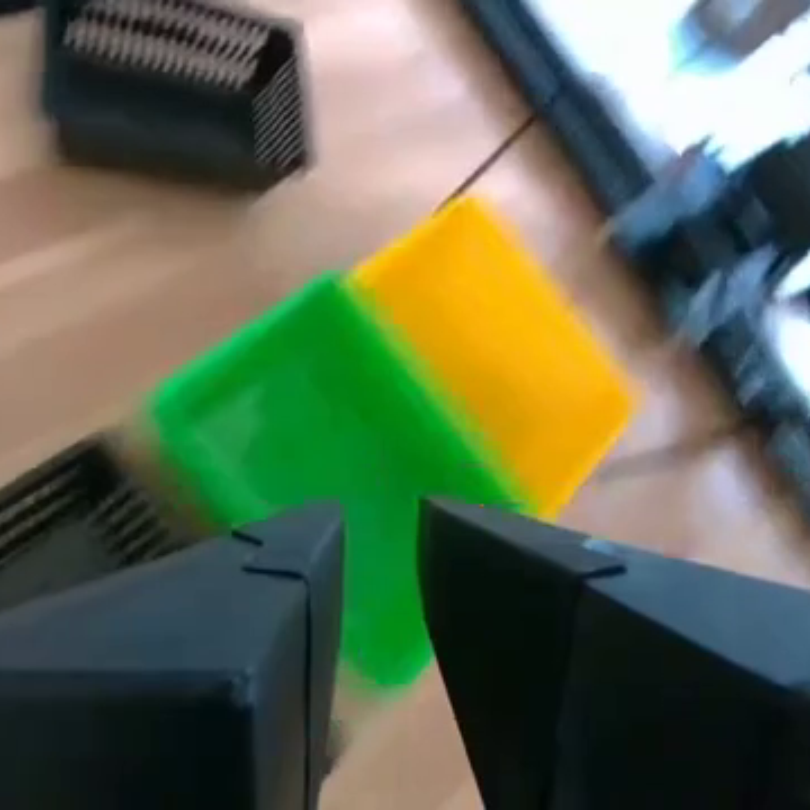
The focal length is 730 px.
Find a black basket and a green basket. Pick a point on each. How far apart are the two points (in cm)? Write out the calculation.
Black basket: pixel (172, 70), depth ≈ 48.1 cm
Green basket: pixel (300, 419), depth ≈ 41.6 cm
Offset across the image ≈ 24.6 cm
Depth offset = 48.1 - 41.6 = 6.5 cm
Distance = √(offset across the image² + depth offset²) = √(24.6² + 6.5²) = 25.4 cm
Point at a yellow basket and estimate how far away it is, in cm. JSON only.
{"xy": [475, 329], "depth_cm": 46.7}
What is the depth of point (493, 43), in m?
0.71
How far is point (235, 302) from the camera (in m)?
0.48
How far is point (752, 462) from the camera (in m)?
0.66
